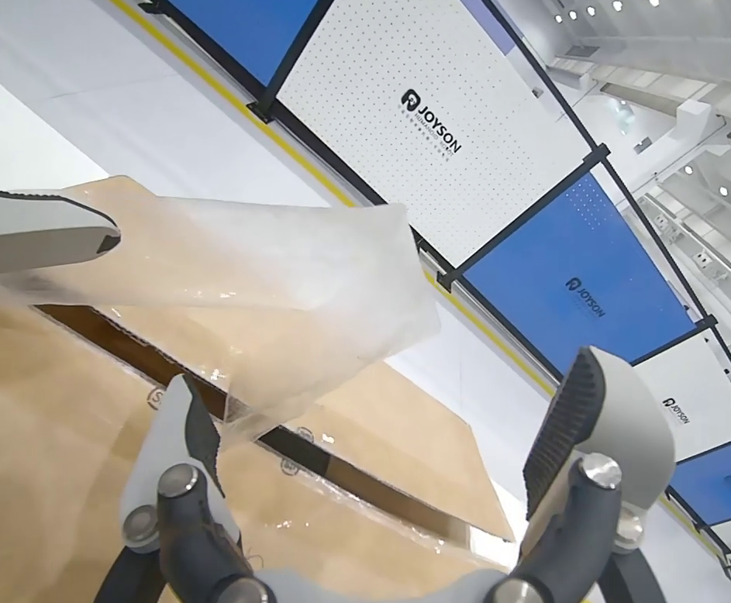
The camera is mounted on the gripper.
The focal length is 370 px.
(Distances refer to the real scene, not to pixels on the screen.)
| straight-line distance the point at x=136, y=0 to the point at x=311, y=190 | 1.4 m |
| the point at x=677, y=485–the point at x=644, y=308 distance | 2.0 m |
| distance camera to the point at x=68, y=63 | 1.5 m |
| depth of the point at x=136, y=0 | 2.1 m |
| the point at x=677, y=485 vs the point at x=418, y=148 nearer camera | the point at x=418, y=148 |
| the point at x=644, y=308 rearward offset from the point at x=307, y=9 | 0.5 m |
